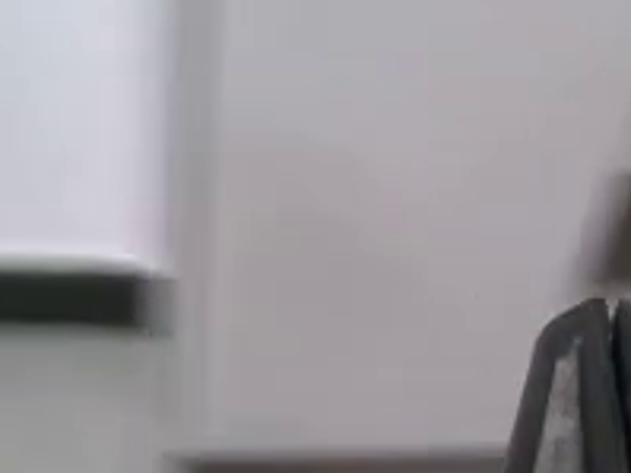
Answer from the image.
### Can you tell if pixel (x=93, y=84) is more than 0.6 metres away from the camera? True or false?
True

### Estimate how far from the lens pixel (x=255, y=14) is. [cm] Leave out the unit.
53.1

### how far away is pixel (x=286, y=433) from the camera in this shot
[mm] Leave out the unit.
743

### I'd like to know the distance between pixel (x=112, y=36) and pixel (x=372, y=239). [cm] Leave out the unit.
30.5

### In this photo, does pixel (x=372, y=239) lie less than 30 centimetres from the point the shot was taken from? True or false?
False

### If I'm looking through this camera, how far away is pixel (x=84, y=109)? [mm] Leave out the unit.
871

